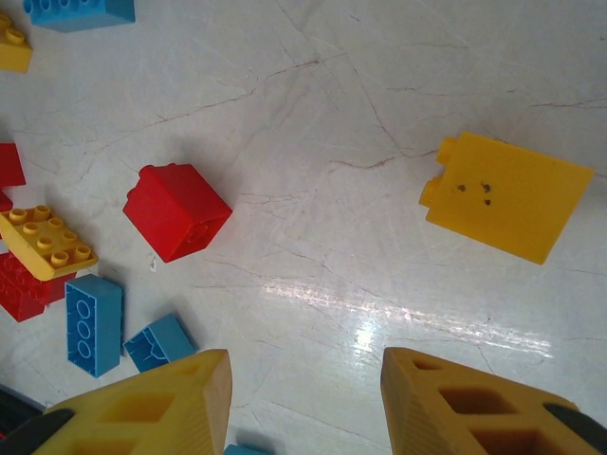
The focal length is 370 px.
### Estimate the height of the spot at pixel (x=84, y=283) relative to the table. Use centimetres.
1.7 cm.

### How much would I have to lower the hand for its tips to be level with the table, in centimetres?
8.9 cm.

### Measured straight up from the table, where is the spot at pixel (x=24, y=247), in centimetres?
3.2 cm.

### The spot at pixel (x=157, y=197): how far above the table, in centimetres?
3.2 cm.

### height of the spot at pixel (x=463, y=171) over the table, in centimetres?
3.1 cm.

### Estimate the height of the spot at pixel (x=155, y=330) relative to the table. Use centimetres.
2.1 cm.

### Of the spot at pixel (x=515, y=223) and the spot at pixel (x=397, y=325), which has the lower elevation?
The spot at pixel (x=397, y=325).

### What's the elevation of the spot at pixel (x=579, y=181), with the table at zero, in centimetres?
3.2 cm.

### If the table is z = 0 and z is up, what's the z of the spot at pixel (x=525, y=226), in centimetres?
3.2 cm.

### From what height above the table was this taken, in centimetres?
16.4 cm.

